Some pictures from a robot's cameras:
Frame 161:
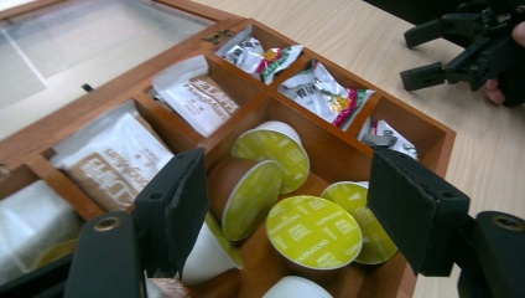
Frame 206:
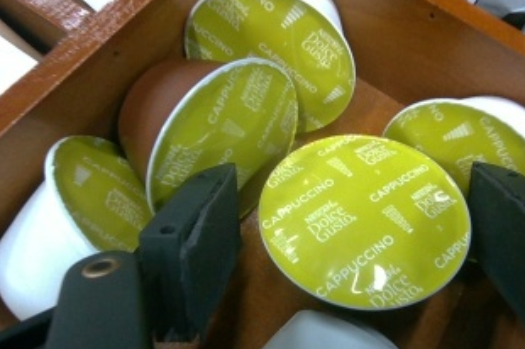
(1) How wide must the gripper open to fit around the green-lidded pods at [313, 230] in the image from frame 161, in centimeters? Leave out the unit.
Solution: 5.2
